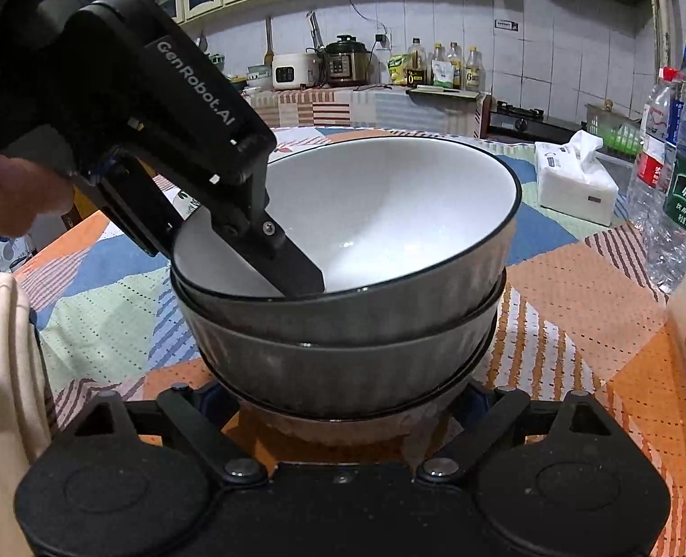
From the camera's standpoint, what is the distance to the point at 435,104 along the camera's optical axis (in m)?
1.167

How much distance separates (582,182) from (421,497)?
360mm

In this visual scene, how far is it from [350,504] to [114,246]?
0.386 metres

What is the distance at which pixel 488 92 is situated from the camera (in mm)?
1374

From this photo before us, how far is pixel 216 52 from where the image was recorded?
5.932ft

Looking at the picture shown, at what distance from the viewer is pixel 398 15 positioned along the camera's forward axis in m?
1.313

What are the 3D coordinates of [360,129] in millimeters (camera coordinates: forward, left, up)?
(641, -37, 307)

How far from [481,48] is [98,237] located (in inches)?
67.93

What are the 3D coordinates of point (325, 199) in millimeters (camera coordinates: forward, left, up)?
(154, 8, 37)

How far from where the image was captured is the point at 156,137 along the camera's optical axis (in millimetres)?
83

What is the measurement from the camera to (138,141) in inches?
3.34

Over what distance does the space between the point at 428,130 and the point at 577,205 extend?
3.571 feet

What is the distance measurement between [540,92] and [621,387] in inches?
66.50

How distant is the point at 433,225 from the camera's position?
0.466 feet

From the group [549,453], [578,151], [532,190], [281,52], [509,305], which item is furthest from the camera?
[281,52]

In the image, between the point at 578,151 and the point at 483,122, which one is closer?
the point at 578,151

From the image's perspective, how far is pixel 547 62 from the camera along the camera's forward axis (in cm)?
113.4

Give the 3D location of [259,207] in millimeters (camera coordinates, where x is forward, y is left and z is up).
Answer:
(104, 27, 23)

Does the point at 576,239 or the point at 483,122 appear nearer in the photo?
the point at 576,239

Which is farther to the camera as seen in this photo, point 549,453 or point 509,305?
point 509,305

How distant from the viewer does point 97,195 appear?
12.5 cm

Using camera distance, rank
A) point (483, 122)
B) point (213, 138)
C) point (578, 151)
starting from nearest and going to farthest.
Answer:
point (213, 138), point (578, 151), point (483, 122)

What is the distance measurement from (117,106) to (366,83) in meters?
1.751
